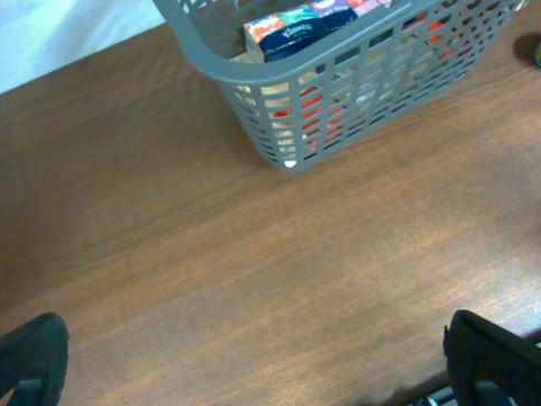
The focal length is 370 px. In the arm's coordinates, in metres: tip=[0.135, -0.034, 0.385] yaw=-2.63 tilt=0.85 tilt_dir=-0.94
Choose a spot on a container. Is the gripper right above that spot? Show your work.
Container: at (382, 65)
Going straight down, the gripper lands at: (309, 349)
Offset right in the image ≈ 0.088 m
Offset up in the image ≈ 0.266 m
Image right, in the arm's axes = (cos(yaw), sin(yaw)) = (cos(-2.63), sin(-2.63)) = (-0.872, -0.490)
Image up, in the arm's axes = (-sin(yaw), cos(yaw)) = (0.490, -0.872)
Move = offset right × image right + offset up × image up = 0.088 × (-0.872, -0.490) + 0.266 × (0.490, -0.872) = (0.054, -0.275) m
New position = tip + move = (0.135, -0.034) + (0.054, -0.275) = (0.189, -0.309) m
Distance to move = √(0.054² + (-0.275)²) = 0.280 m
Lined up (within 0.02 m)? 0.280 ≥ 0.02, so no
